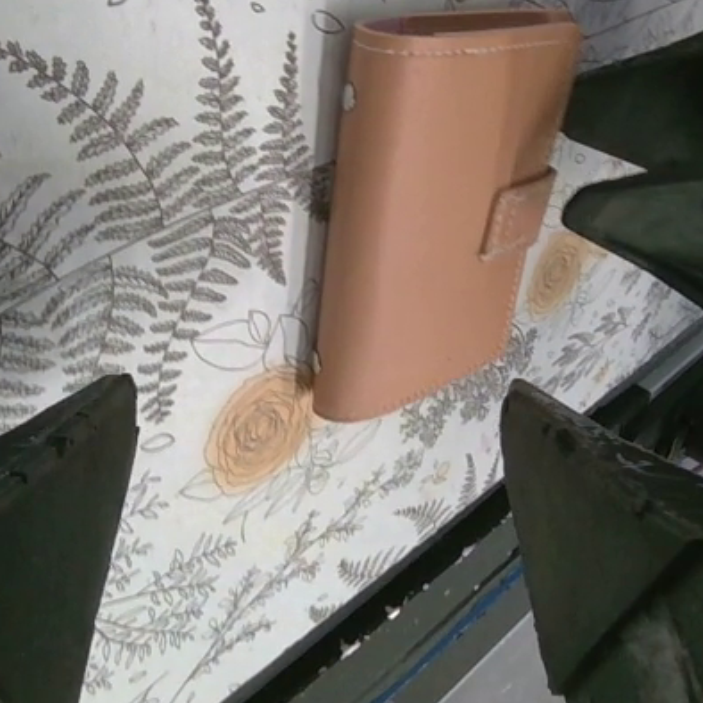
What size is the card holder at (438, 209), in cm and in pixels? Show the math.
Physical size ≈ 10.8 cm
Edge pixels: (417, 400), (469, 11)
Size in the image = √((469 - 417)² + (400 - 11)²) = 392 px
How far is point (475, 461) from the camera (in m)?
0.324
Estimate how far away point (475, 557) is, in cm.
37.5
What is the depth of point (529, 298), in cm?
29.4
